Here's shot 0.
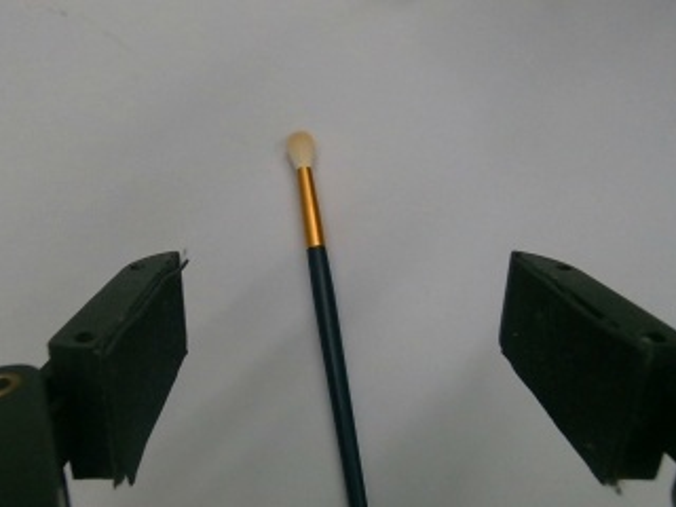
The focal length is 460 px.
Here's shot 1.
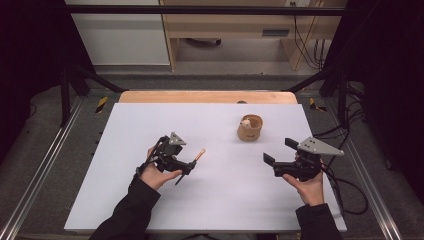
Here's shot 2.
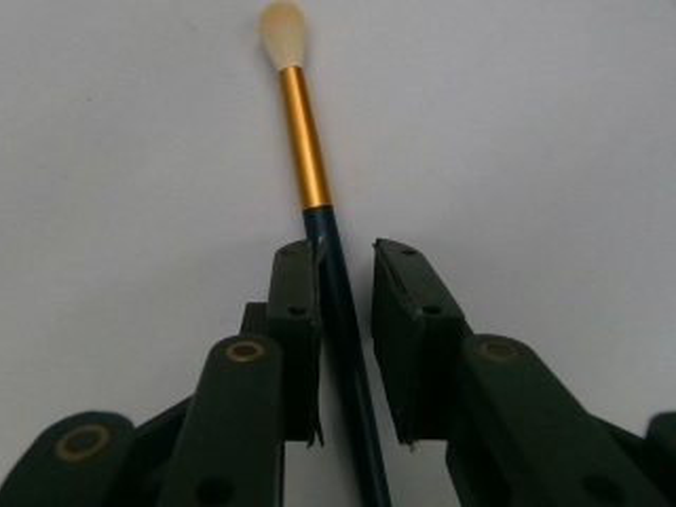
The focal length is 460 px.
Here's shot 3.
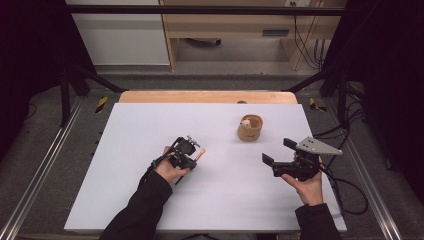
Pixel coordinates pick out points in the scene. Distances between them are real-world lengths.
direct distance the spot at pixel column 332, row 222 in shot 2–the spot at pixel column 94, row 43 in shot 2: 8.0 centimetres
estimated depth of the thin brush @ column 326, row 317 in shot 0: 16.8 centimetres
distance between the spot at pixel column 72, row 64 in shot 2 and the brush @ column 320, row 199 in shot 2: 7.5 centimetres
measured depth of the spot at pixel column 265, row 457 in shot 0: 15.1 centimetres
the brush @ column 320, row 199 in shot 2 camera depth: 10.8 centimetres
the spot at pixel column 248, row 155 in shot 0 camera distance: 19.5 centimetres
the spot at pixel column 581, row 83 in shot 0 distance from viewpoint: 22.5 centimetres
